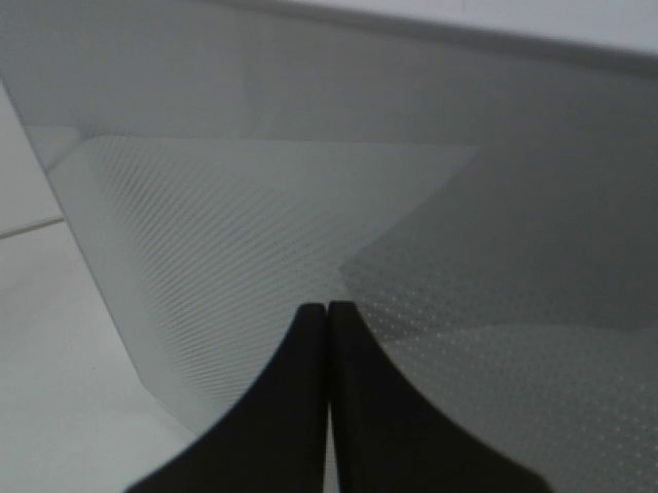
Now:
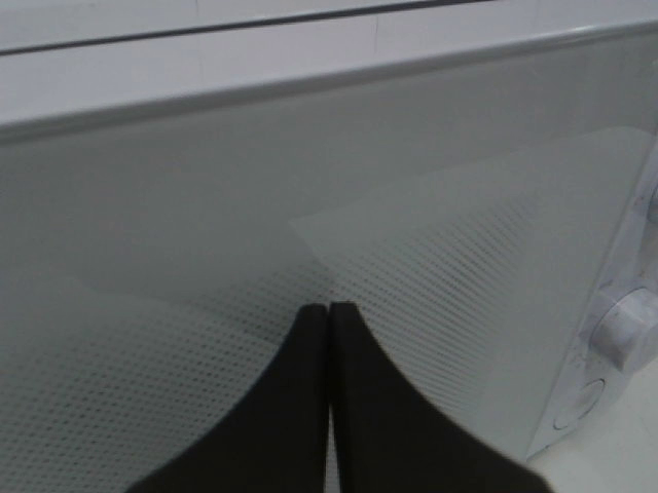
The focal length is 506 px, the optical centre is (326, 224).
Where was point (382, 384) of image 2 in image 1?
on the gripper
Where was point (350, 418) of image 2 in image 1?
on the gripper
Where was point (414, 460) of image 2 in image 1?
on the gripper
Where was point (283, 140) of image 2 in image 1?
out of view
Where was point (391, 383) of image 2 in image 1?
on the gripper
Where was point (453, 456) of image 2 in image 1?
on the gripper
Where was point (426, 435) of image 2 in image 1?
on the gripper
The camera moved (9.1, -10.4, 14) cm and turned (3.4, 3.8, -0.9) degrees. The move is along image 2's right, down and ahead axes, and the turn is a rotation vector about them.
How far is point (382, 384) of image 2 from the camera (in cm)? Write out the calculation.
In image 1: it moves with the camera, so can't triangulate
Estimated depth ~ 8.2 cm
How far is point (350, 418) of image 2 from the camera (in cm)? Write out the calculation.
In image 1: it moves with the camera, so can't triangulate
Estimated depth ~ 7.4 cm
